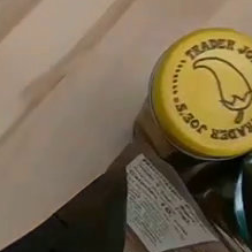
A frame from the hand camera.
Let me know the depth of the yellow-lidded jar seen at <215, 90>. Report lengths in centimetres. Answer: approximately 13.4 cm
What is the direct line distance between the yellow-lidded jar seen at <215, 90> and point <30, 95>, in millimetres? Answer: approximately 139 mm
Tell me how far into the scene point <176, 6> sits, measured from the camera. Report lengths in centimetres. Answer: approximately 25.4 cm
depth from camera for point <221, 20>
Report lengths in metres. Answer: approximately 0.254 m
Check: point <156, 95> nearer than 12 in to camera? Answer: yep
